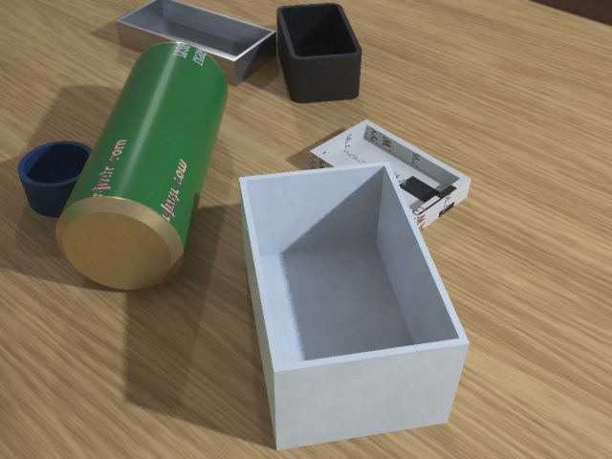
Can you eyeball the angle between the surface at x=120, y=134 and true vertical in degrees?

74

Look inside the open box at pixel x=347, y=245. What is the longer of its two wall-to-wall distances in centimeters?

9.4

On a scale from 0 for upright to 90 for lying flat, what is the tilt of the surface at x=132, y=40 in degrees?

0

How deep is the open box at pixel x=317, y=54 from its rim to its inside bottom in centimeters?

2.7

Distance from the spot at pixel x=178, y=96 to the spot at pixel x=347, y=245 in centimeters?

10.7

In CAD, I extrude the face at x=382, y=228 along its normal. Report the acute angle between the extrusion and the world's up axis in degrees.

89

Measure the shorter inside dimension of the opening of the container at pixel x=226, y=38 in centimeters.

4.2

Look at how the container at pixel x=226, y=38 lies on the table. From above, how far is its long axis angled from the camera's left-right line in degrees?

32

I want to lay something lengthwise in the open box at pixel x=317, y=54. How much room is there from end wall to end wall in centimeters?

6.4

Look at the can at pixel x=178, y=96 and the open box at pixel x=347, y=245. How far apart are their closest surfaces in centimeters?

2.1

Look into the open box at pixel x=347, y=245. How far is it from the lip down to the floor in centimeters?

4.5

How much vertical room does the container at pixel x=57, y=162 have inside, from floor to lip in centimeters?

1.5

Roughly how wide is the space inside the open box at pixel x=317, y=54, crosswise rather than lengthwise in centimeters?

3.7

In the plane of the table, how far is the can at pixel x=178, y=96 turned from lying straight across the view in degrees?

86

